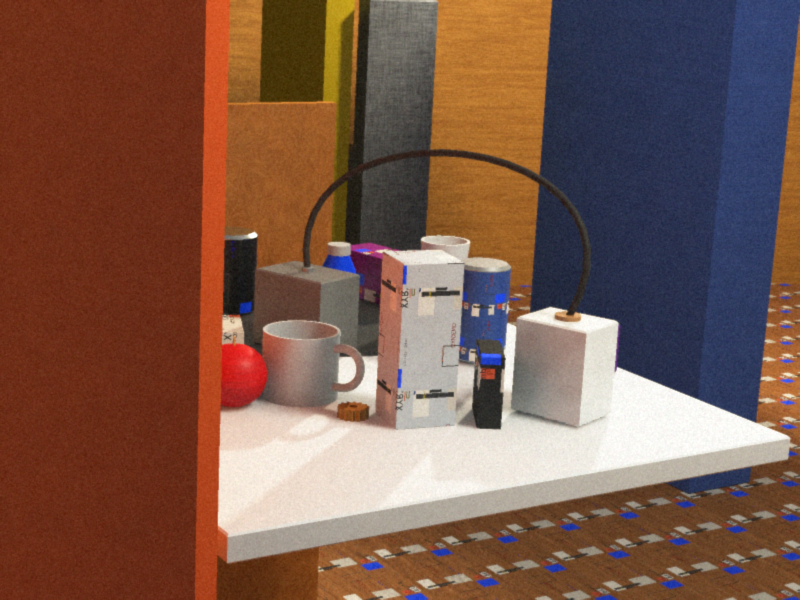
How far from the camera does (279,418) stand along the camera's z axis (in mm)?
1631

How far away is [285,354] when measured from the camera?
1.662m

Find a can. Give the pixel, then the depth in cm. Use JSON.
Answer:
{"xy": [483, 304], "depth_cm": 184.6}

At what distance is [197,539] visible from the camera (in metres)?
1.284

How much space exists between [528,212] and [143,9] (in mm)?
4006

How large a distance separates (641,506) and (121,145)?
2.121 meters

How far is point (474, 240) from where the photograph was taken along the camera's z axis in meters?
5.216

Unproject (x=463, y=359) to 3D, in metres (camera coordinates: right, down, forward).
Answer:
(0.078, 0.073, 1.868)

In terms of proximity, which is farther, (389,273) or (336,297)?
(336,297)

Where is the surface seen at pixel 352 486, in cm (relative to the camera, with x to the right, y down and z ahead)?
(-4.5, 17.6, 144.1)

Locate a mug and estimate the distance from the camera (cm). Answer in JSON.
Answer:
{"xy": [305, 363], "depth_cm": 166.2}

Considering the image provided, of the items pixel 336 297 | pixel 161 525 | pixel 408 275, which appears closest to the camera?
pixel 161 525

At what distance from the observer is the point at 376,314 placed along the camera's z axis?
6.867 feet

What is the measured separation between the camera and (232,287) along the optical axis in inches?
79.87

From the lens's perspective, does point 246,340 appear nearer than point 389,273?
No

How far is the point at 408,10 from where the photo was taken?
11.090 ft

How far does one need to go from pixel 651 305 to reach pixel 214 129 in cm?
229.4

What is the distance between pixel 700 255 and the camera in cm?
324.0

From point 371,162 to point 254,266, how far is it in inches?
11.21
